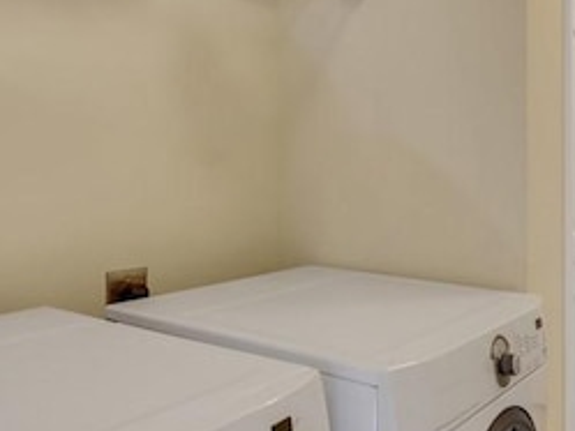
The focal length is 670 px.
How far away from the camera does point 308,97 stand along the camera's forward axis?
1.98 metres

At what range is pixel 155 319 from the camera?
1309 mm

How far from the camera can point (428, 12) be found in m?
1.73

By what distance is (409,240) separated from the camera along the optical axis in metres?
1.80

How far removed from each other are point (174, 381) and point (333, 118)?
1.18 metres

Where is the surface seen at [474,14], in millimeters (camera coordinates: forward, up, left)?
(1648, 507, -468)

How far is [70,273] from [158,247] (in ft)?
0.83

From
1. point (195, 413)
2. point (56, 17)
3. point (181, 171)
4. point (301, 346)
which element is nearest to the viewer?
point (195, 413)

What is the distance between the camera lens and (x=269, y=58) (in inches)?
78.4

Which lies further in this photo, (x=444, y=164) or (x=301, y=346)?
(x=444, y=164)

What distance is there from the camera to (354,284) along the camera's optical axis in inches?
66.5

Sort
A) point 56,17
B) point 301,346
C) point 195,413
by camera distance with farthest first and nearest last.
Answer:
point 56,17 → point 301,346 → point 195,413

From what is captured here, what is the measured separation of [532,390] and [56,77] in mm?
1207

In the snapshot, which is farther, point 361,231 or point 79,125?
point 361,231

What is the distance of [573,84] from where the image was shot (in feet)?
6.10

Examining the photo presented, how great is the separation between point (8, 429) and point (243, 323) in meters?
0.57

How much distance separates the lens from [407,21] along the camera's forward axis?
177 centimetres

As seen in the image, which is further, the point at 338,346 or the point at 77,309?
the point at 77,309

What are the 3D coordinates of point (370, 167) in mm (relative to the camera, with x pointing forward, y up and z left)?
(1863, 140, -231)

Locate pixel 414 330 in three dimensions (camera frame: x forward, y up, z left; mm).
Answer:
(1234, -207, -231)

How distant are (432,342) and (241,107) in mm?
990

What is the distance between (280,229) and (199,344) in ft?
3.29

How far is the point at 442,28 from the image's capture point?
1.71 m
